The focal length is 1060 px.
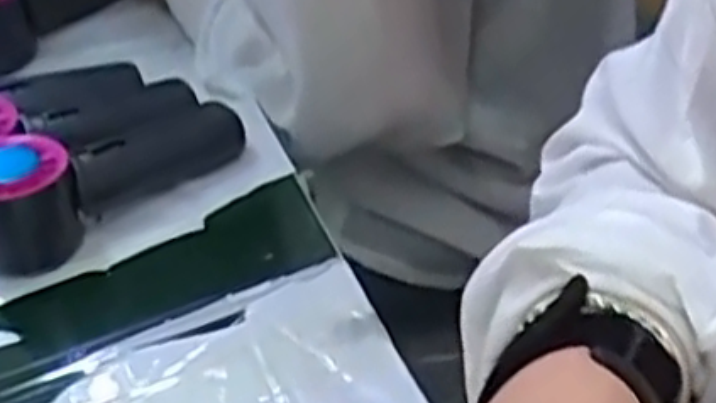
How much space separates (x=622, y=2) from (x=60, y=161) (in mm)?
402

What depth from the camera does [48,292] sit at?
1.740 ft

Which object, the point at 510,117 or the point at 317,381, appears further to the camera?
the point at 510,117

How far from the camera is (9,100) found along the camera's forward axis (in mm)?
580

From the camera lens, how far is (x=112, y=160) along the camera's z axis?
0.551 metres

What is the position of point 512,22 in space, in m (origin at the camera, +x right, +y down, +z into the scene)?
(0.096, -0.111, 0.680)

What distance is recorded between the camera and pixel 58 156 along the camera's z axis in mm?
519

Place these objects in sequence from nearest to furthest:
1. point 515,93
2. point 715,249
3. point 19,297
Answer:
point 715,249 < point 19,297 < point 515,93

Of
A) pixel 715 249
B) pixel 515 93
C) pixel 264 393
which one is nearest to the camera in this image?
pixel 715 249

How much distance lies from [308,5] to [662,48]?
0.256m

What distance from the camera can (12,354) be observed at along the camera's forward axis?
494mm

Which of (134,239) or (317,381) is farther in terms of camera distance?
(134,239)

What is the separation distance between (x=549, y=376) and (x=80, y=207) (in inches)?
12.49

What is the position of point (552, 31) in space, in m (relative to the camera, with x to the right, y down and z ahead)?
(0.125, -0.110, 0.703)

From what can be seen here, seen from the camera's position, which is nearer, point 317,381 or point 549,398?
point 549,398

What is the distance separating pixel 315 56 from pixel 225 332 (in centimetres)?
18.6

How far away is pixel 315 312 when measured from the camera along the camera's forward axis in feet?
1.621

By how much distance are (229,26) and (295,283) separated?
0.211 m

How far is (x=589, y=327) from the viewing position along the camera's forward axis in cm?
30.2

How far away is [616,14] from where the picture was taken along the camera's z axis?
2.401 ft

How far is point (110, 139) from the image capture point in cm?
55.9

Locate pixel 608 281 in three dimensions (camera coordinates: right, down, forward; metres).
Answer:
(0.078, 0.025, 0.337)

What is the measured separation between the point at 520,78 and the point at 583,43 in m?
0.056
